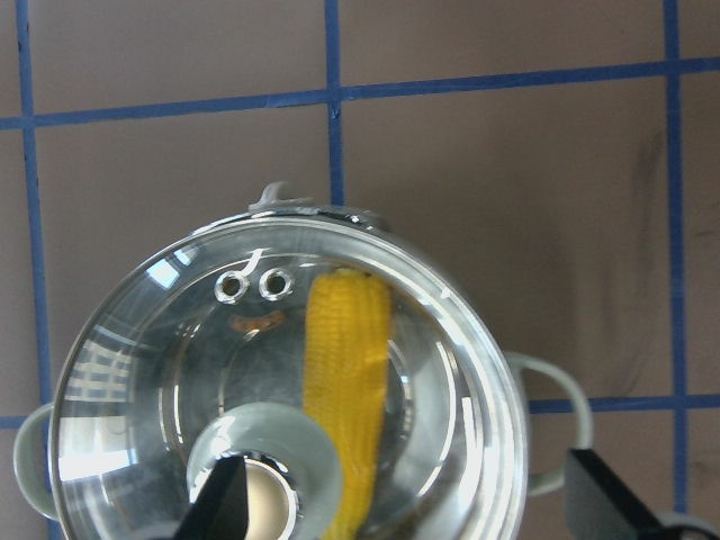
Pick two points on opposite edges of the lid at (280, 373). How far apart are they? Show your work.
Actual size ≈ 22.1 cm
Edges: (63, 373), (510, 374)
Size in pixels = sqrt((510 - 63)^2 + (374 - 373)^2) = 447 px
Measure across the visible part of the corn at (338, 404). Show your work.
Actual size ≈ 4.6 cm
Edges: (303, 403), (382, 406)
Size in pixels = sqrt((382 - 303)^2 + (406 - 403)^2) = 79 px
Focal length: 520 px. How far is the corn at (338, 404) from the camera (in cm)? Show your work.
Depth = focal length * actual size / size in pixels = 520 * 4.6 / 79 = 30.3 cm
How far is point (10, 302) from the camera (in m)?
0.41
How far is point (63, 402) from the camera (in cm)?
26.0
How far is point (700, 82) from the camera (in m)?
0.36
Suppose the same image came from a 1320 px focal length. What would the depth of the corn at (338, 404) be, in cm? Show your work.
Depth = focal length * actual size / size in pixels = 1320 * 4.6 / 79 = 76.9 cm
